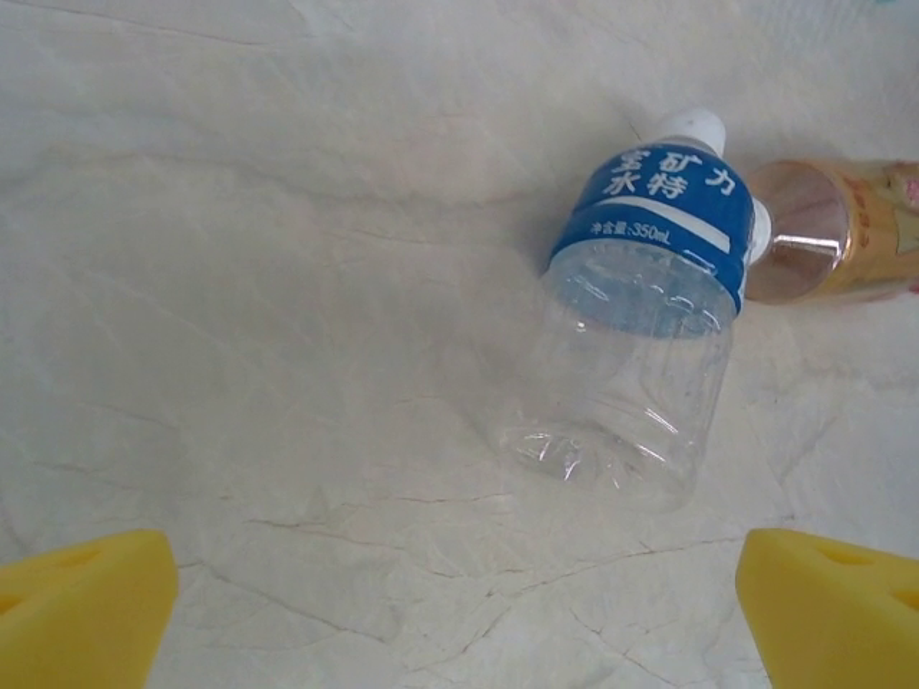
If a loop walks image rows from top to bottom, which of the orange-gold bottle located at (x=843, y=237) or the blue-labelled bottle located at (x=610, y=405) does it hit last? the blue-labelled bottle
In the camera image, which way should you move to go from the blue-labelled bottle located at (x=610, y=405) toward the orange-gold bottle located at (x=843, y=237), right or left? right
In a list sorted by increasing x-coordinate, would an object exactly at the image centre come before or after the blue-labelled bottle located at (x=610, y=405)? before
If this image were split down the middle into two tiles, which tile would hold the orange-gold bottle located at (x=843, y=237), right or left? right
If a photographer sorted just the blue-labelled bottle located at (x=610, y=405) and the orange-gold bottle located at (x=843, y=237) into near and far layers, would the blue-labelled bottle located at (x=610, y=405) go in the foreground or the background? the foreground
